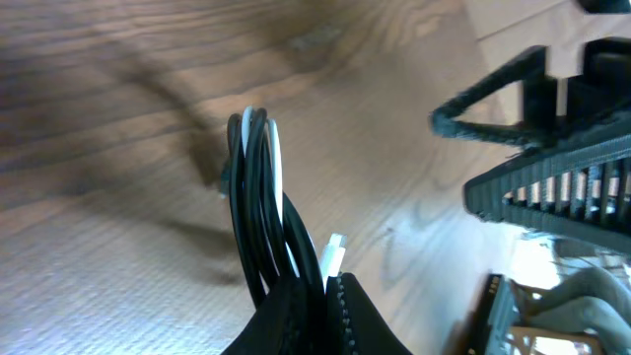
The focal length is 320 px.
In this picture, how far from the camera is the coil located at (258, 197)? 97 mm
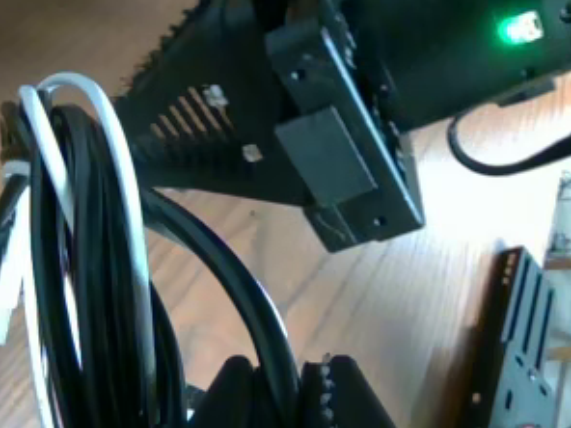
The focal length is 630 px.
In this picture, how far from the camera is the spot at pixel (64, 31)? 312 mm
